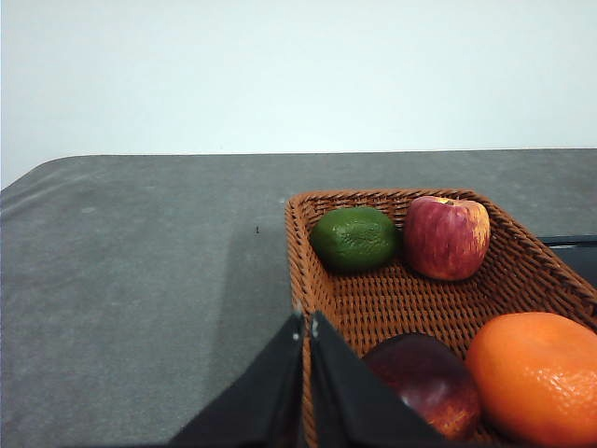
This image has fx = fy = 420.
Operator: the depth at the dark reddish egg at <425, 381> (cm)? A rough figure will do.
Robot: 20
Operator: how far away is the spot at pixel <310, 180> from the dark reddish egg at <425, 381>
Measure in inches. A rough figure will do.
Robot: 18
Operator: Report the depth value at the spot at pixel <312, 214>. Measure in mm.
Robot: 409
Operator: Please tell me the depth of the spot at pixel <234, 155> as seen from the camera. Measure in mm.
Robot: 737
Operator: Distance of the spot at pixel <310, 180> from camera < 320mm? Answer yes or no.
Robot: no
